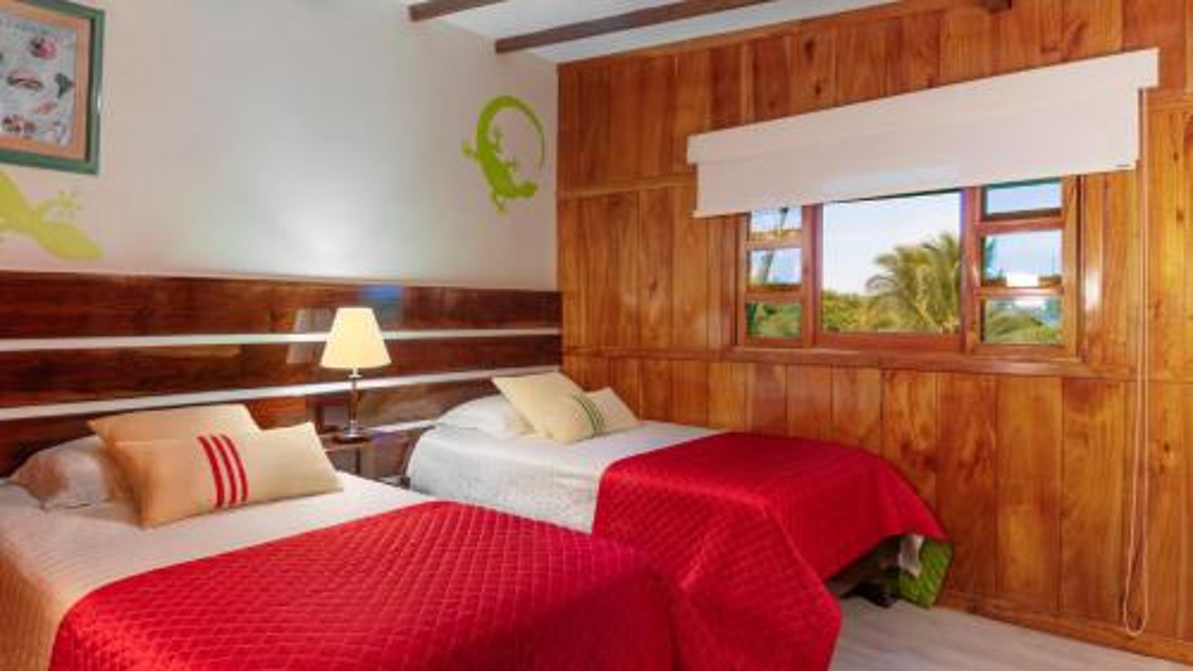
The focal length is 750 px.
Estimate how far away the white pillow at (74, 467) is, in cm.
229.0
